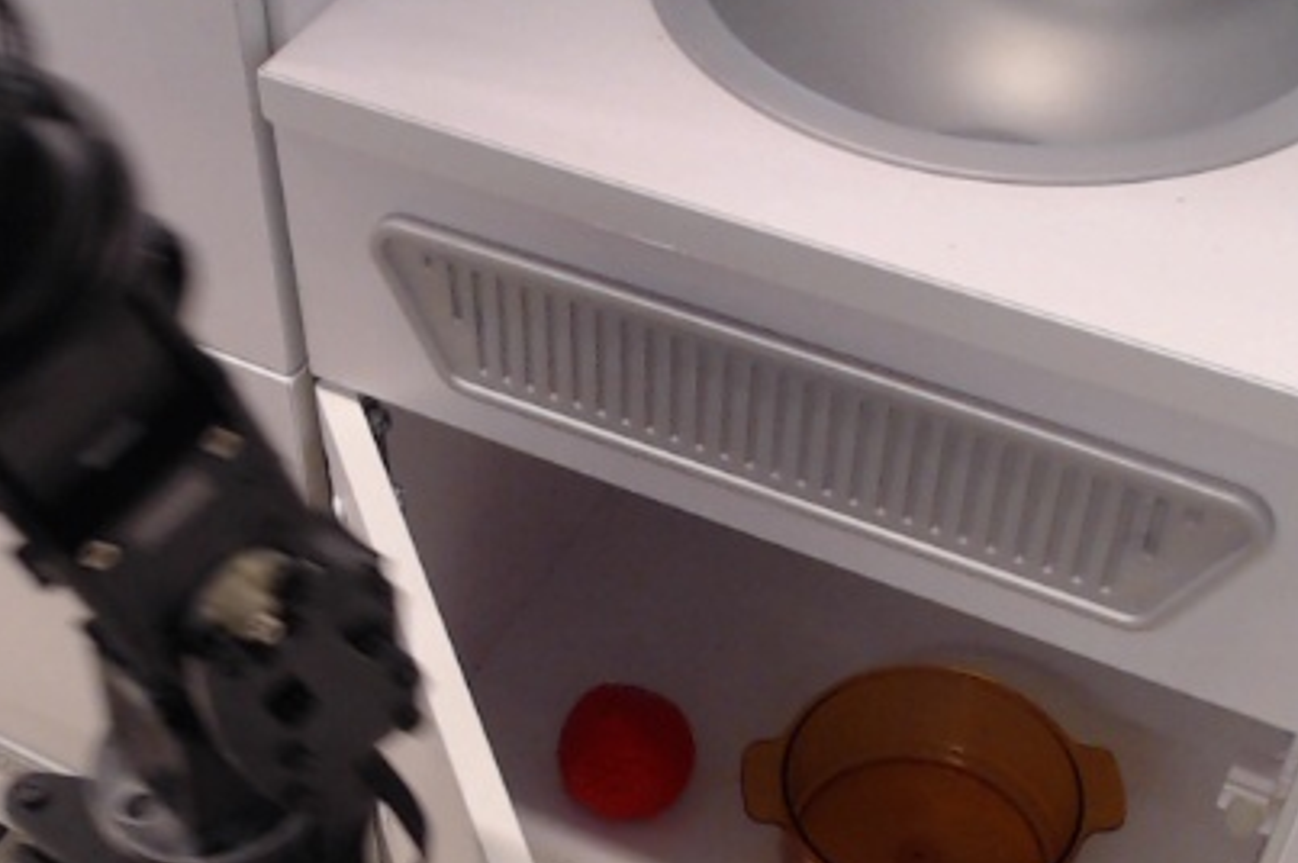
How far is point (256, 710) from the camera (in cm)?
29.8
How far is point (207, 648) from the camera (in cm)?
27.9
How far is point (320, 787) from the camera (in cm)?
32.7
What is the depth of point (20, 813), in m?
0.39
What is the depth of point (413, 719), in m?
0.33
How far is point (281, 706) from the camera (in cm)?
31.8
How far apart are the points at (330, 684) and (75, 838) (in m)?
0.10
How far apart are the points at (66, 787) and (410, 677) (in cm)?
10.2
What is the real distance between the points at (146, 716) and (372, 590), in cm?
4.2
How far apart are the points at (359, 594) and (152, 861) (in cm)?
5.7
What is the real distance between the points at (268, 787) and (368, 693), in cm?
2.2
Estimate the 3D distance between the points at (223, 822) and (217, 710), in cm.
4.4
